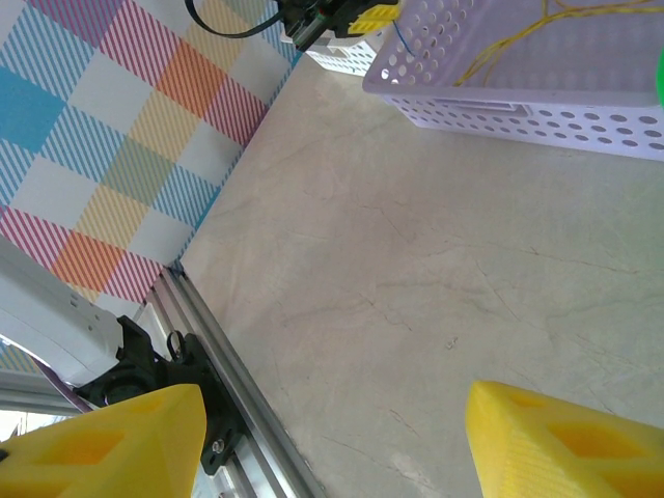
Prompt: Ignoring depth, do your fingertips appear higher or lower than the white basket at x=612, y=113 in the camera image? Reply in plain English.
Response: In the camera image, the fingertips appear lower than the white basket at x=612, y=113.

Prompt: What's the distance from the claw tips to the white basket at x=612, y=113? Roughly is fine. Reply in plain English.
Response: Right now, the white basket at x=612, y=113 is 9 inches from the gripper tips.

